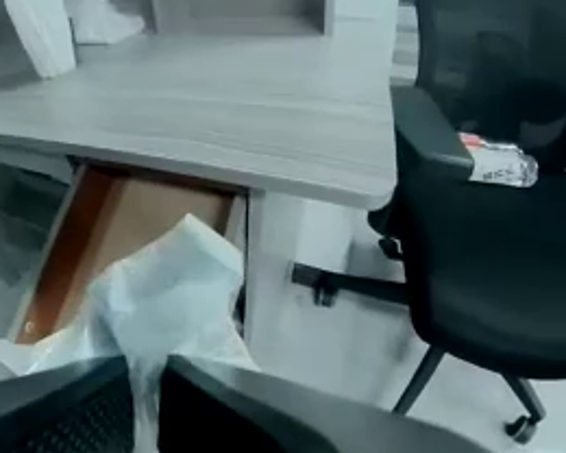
(1) how far the point at <392, 181> from the wooden drawer at <103, 231>
Give it in centimeters. Digits only.
Solution: 29.9
(2) Depth check: which is nearer the camera, the point at <392, 181> or the wooden drawer at <103, 231>?
Solution: point at <392, 181>
(3) What depth does the camera see the point at <303, 25> at (centimeters)? Digits only.
Solution: 45.6
(4) The point at <271, 177> is how far from the camera (centimeters)? Digits only.
Solution: 18.9
(5) The point at <48, 332> closer than the point at <325, 262>? Return a boolean.
Solution: true
(6) Which is farther out, the point at <5, 282> or the point at <279, 64>?
Solution: point at <5, 282>
